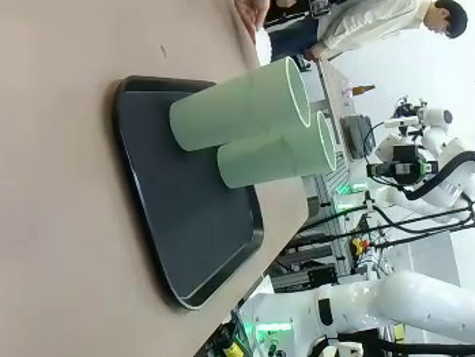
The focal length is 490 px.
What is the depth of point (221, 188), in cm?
70.1
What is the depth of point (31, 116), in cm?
34.7
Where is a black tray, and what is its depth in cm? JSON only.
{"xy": [203, 225], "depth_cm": 62.3}
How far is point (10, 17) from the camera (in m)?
0.33
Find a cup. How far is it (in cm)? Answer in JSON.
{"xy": [264, 100], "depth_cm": 51.9}
